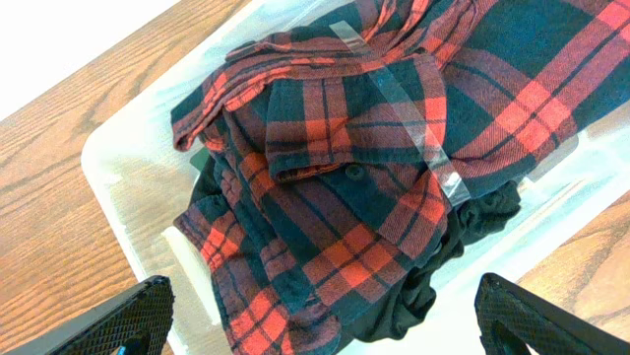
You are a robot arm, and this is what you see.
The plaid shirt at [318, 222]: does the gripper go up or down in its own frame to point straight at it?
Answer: Down.
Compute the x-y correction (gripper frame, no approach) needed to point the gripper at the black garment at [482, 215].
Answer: Right: 0.110 meters, then down: 0.043 meters.
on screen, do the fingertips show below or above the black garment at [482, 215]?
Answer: Below.
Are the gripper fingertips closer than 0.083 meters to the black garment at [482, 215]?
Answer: No.
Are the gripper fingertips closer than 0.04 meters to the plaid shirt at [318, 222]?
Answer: No.
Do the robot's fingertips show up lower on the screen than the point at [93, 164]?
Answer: Yes.
